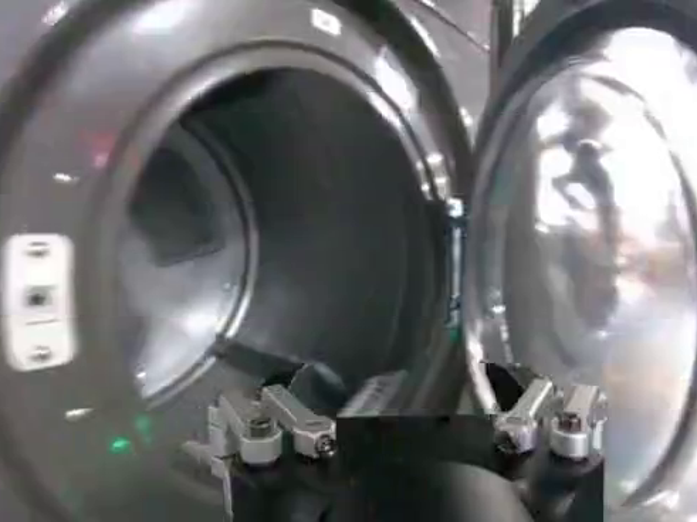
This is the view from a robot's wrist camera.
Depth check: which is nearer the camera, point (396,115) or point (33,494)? point (33,494)
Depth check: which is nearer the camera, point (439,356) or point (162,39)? point (162,39)
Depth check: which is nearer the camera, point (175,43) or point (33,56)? point (33,56)
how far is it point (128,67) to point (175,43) 4.0 cm
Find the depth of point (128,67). 31.9 cm
